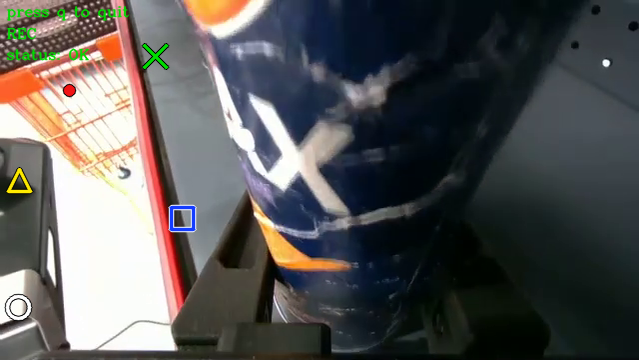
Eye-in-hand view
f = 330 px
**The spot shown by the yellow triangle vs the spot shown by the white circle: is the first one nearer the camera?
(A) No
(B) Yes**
A

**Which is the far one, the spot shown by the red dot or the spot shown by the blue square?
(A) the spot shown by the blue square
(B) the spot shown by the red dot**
B

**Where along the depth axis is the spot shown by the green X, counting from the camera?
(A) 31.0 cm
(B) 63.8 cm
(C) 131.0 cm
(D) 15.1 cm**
A

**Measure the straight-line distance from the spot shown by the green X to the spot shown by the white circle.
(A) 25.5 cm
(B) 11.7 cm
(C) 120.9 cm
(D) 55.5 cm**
A

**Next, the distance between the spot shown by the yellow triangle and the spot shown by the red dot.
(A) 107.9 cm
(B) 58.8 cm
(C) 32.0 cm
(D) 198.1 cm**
C

